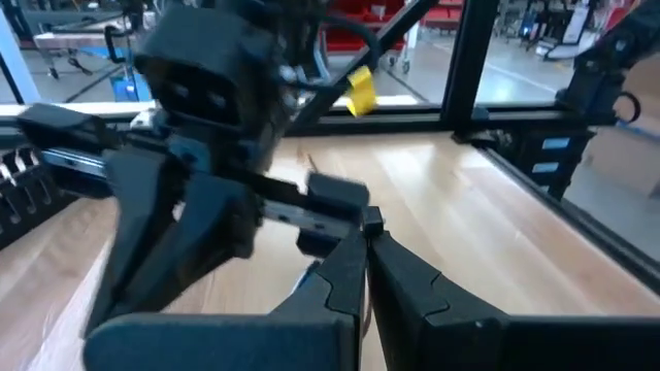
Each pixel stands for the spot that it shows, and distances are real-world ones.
the point at x=167, y=215 distance from the point at x=221, y=175: 3 cm
sensor-to-point at x=397, y=192 distance: 35 cm
measured depth of the point at x=221, y=175: 17 cm
